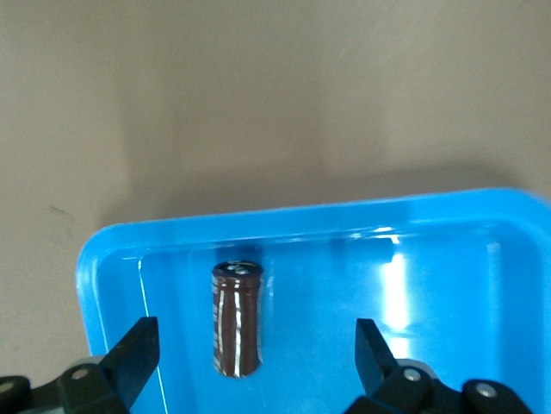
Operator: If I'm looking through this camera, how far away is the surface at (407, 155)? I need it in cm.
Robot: The surface at (407, 155) sits about 18.4 cm away.
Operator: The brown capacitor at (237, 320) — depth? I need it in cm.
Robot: That's 18.8 cm.
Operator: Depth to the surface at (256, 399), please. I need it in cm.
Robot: It's roughly 22.2 cm from the lens.
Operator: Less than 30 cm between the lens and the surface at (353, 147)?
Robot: yes
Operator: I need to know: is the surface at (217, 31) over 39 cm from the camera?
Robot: no
